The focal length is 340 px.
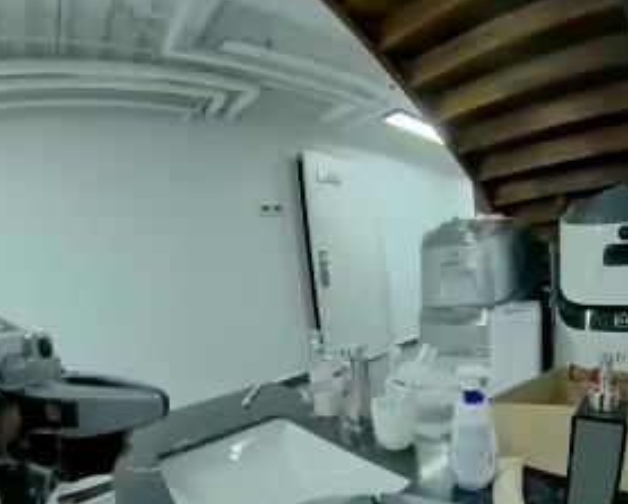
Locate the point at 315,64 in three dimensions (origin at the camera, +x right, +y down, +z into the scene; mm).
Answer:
(-25, -1281, 2309)

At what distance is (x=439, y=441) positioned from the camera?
0.50m

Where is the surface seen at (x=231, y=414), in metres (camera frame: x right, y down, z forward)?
(-0.220, 0.396, 0.796)

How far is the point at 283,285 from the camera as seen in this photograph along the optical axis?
288.6 cm

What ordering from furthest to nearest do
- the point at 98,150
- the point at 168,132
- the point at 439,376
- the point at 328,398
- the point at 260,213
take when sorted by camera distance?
the point at 260,213
the point at 168,132
the point at 98,150
the point at 439,376
the point at 328,398

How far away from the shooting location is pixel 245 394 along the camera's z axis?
0.96m

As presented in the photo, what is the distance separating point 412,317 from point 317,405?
10.497 ft

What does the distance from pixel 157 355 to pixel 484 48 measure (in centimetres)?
265.5

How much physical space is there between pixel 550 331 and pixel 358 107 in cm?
252.2

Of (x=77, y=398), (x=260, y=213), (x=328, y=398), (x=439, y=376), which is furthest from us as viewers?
(x=260, y=213)

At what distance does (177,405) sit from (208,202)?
149.0 centimetres

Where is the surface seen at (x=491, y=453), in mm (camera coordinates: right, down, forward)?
(223, 253, 344)

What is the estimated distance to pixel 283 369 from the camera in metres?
2.76

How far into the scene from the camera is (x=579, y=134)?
5.561 ft

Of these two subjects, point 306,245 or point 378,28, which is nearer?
point 378,28

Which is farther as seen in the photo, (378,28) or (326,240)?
(326,240)

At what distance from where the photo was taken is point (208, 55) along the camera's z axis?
205.8 cm

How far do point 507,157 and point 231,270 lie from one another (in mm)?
2139

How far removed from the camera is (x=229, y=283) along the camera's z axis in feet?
8.61

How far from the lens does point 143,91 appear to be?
7.627ft

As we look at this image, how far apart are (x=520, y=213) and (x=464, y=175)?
2579 millimetres

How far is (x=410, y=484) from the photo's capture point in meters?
0.40

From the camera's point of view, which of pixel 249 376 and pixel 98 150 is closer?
pixel 98 150
